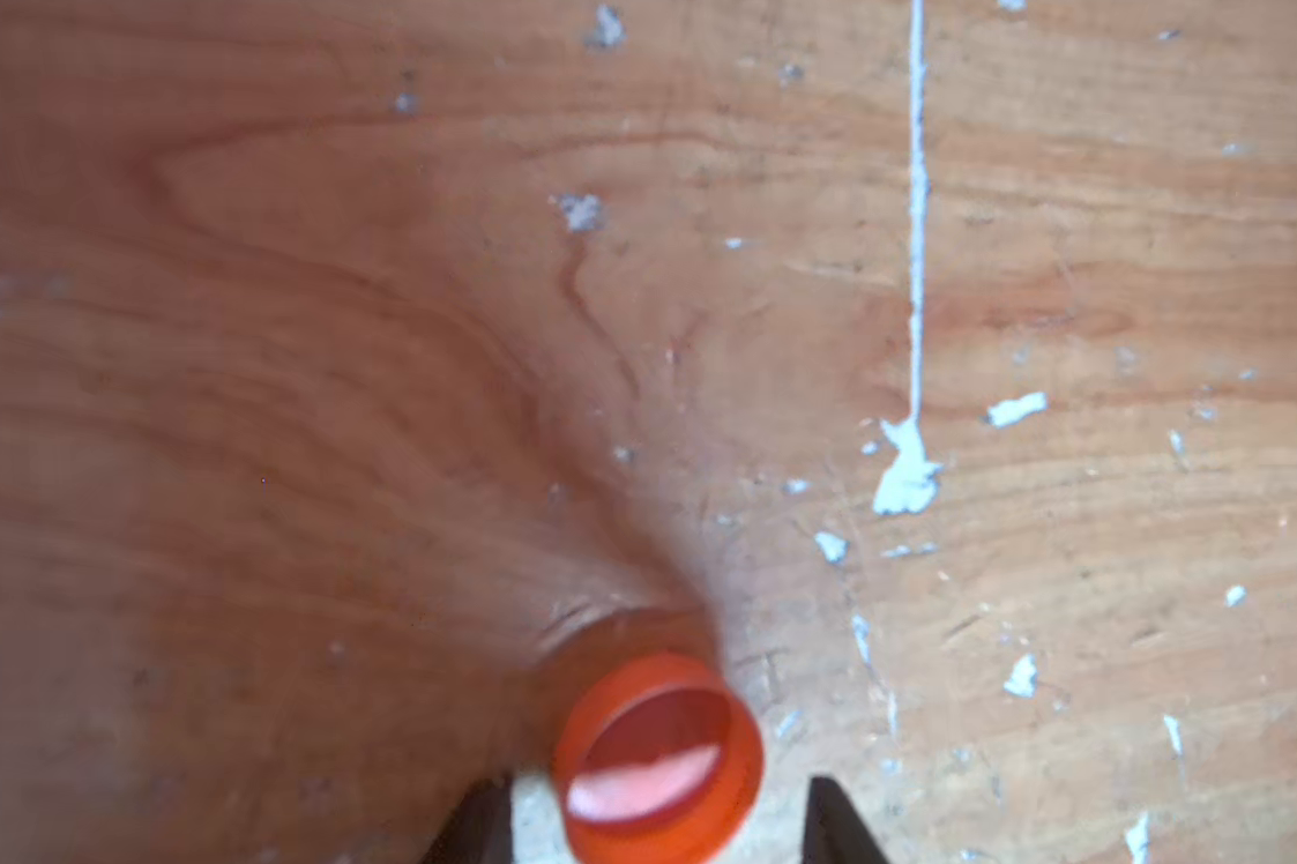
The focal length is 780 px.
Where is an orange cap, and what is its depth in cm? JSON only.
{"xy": [657, 700], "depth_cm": 9.8}
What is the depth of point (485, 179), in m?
0.082
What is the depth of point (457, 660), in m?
0.091
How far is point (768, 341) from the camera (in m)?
0.098
